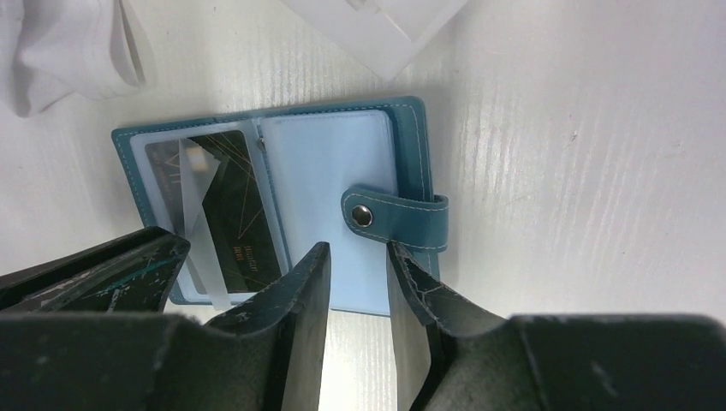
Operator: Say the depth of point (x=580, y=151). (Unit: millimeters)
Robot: Approximately 155mm
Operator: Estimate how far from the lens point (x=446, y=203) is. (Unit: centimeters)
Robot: Approximately 14.6cm
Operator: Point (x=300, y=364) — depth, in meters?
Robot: Approximately 0.074m
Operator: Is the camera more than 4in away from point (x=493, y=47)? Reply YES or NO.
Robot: YES
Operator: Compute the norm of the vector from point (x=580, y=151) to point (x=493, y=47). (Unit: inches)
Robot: Approximately 2.3in
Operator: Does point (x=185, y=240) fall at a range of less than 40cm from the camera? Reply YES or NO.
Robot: YES
